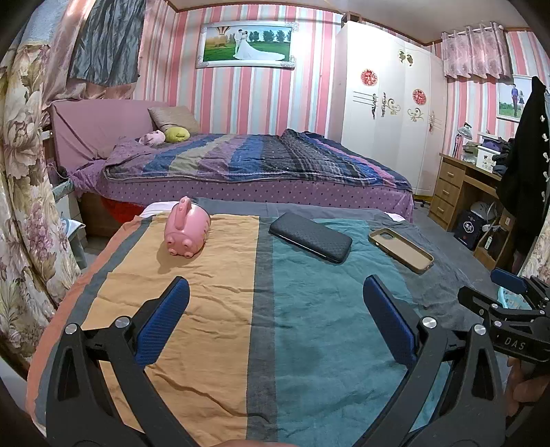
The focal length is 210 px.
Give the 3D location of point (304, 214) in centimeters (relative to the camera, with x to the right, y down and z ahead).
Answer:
(6.6, -0.9, 47.5)

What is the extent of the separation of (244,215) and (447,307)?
0.428 m

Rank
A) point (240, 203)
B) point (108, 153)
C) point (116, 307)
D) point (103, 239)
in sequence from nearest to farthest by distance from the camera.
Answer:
point (116, 307)
point (240, 203)
point (103, 239)
point (108, 153)

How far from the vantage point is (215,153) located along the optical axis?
1.088 m

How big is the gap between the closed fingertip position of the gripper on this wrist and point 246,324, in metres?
0.137

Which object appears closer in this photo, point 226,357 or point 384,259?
point 226,357

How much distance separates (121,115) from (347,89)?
232.1 cm

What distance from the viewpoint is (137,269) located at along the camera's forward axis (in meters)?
0.277

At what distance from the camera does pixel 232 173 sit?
926 millimetres

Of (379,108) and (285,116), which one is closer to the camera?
(379,108)

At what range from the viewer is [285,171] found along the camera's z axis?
949mm

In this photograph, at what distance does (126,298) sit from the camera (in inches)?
8.75

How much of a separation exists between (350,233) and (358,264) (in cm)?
9.9

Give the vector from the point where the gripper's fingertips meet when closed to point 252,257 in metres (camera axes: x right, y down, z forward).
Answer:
(-0.037, 0.028, 0.215)

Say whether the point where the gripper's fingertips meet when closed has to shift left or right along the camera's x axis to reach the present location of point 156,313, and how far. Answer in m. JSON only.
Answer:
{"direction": "left", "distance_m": 0.050}

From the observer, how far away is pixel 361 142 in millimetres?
2148

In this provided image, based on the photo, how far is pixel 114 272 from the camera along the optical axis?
0.254 meters

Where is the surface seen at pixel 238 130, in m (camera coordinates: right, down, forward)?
(-0.482, -1.185, 2.644)

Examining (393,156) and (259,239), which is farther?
(393,156)

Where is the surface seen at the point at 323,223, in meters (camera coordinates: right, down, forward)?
(0.104, 0.009, 0.451)

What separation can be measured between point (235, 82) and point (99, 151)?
193.2cm

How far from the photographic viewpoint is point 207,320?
8.76 inches

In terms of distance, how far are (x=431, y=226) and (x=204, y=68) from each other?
334.2cm

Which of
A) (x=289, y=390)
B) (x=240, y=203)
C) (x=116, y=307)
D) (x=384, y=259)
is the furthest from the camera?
(x=240, y=203)

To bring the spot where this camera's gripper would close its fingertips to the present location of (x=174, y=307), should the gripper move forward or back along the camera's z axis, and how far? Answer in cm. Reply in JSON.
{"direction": "back", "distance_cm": 4.1}

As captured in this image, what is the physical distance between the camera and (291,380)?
0.538ft

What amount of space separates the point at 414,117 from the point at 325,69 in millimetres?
1311
